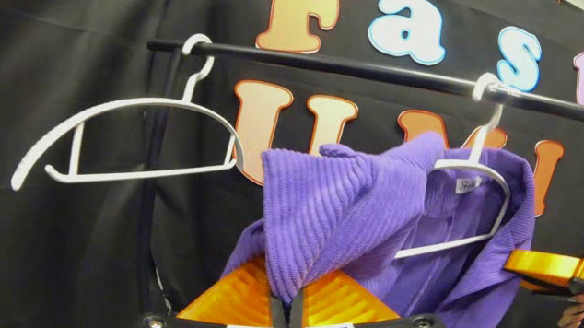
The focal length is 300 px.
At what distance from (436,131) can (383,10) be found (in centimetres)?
39.1

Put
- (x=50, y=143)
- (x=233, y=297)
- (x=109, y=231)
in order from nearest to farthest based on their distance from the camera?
(x=233, y=297), (x=50, y=143), (x=109, y=231)

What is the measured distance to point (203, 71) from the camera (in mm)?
323

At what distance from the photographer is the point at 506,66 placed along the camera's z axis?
25.07 inches

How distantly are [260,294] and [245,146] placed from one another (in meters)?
0.666

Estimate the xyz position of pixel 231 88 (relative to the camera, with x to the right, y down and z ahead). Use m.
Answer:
(-0.156, -0.215, 0.720)

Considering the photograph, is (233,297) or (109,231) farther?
(109,231)

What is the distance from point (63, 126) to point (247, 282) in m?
0.192

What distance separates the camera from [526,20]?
1.997 ft

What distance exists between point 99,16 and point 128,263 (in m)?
0.811

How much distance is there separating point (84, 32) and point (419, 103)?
82.4 centimetres

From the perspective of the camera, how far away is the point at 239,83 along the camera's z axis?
0.708 meters

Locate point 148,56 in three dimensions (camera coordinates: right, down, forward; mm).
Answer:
(-402, -320, 695)

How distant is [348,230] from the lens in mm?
126

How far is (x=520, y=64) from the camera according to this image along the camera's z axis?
2.055ft

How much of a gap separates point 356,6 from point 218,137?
556 mm

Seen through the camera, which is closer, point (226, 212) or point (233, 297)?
point (233, 297)

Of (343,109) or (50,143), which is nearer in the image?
(50,143)

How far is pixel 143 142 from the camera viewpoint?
781 millimetres

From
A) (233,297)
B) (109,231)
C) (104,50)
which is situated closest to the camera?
(233,297)

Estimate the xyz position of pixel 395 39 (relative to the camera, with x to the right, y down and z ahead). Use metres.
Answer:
(0.274, -0.357, 0.665)

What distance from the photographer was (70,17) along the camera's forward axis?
408 mm

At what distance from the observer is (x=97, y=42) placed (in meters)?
0.506
